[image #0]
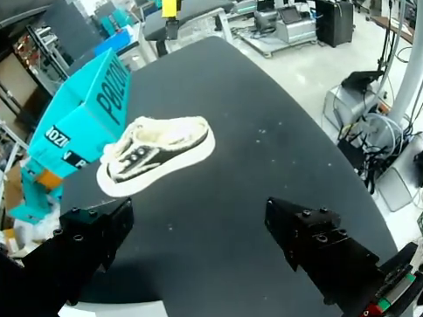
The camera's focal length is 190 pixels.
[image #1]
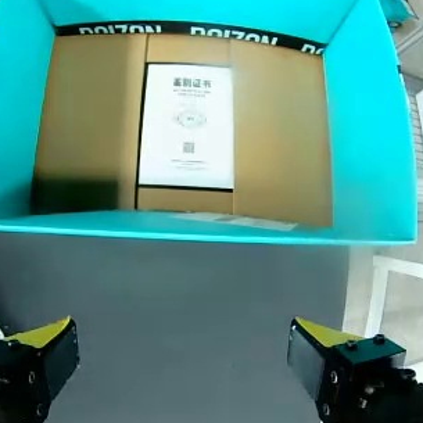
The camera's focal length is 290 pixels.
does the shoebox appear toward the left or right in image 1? right
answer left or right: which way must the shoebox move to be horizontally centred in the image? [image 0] right
